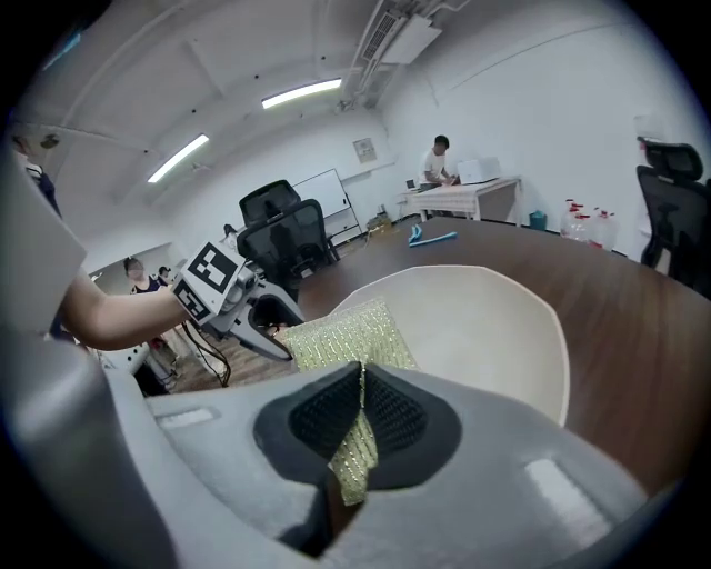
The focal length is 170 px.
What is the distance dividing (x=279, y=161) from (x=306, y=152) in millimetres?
648

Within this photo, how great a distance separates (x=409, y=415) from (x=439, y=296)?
0.255 meters

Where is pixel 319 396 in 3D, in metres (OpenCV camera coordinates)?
(-0.017, 0.052, 0.065)

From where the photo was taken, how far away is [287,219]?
889 mm

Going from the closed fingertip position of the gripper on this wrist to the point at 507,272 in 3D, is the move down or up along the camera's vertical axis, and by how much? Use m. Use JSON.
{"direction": "up", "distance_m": 0.069}

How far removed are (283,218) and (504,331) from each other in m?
1.017

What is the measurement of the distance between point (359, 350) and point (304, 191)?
402.4 centimetres

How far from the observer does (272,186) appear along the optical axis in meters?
0.776

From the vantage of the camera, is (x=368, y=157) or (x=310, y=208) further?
(x=368, y=157)

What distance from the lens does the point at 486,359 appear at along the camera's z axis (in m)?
0.186

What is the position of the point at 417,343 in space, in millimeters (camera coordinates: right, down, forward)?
(99, 109, 269)

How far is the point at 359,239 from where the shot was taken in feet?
13.251

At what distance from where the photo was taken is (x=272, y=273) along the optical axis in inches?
39.67

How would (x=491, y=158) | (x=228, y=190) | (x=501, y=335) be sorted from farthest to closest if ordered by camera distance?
(x=228, y=190), (x=491, y=158), (x=501, y=335)

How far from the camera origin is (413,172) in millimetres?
3500

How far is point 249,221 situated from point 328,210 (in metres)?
3.038

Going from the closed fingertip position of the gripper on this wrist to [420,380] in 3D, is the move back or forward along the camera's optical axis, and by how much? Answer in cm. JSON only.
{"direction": "back", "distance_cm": 3.0}

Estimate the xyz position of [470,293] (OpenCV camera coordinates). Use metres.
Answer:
(0.180, 0.023, 0.243)

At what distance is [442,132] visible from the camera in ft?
7.342

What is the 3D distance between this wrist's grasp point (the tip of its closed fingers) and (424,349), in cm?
19.5

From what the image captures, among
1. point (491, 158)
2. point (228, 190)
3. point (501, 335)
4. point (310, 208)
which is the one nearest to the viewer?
point (501, 335)

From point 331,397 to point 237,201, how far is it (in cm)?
461.9

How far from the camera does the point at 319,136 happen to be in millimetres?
3224

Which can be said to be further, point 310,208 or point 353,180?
point 353,180

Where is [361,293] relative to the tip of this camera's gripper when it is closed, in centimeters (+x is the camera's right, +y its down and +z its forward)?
(1.2, -2.7, 20.3)

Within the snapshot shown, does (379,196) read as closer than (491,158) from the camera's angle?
No

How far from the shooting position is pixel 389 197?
404.8 centimetres
